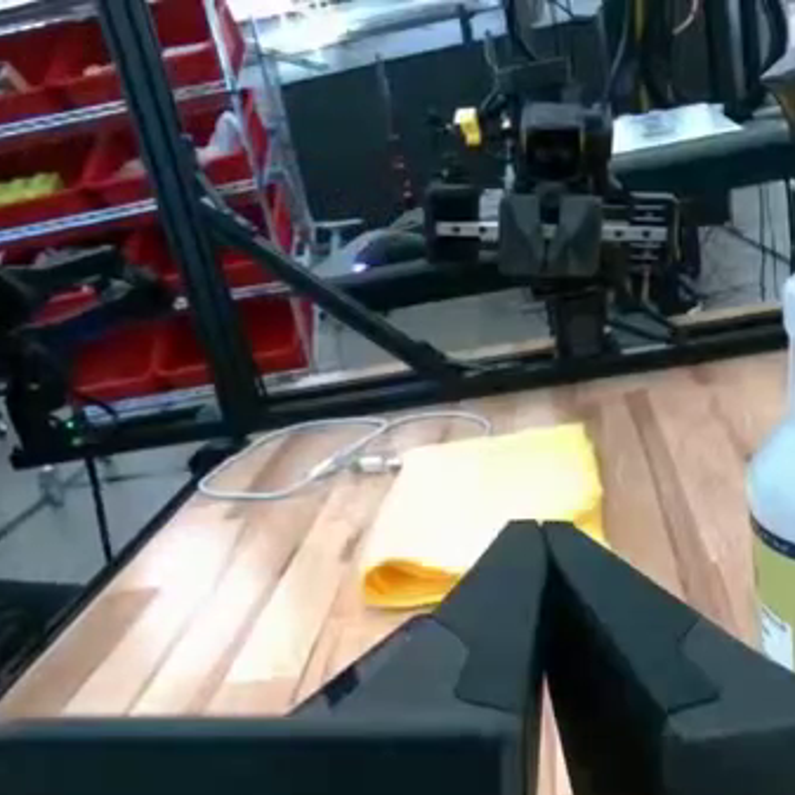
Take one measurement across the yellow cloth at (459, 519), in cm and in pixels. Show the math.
Physical span ~ 15.0 cm
Endpoints: (368, 535), (601, 496)
Apparent span = sqrt((601 - 368)**2 + (535 - 496)**2) = 236 px
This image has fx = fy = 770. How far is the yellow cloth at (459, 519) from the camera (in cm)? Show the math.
Distance = focal length * physical span / apparent span = 770 * 15.0 / 236 = 48.9 cm
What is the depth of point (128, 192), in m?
2.78
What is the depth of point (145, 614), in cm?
49.8
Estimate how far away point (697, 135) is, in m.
1.08
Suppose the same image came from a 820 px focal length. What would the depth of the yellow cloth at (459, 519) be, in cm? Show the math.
Distance = focal length * physical span / apparent span = 820 * 15.0 / 236 = 52.1 cm
